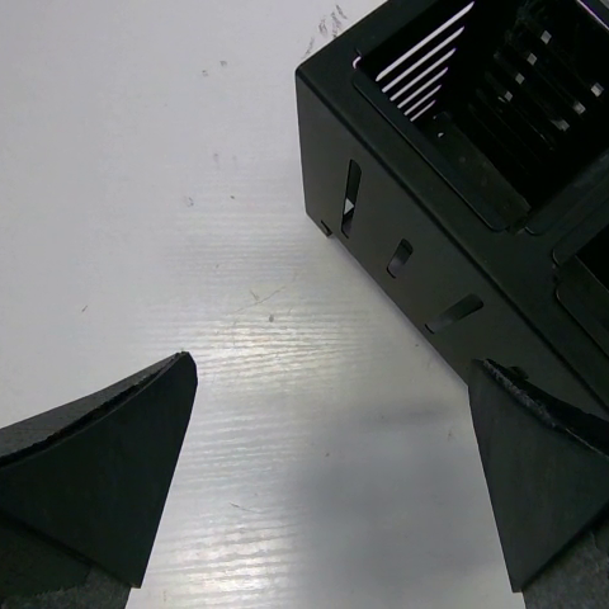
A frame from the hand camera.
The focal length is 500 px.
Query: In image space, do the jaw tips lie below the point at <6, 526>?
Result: no
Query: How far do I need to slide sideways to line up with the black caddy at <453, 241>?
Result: 1.5 inches to the right
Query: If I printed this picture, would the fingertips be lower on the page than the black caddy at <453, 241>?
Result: yes
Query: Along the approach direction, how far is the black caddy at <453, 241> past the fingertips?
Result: ~1.3 inches
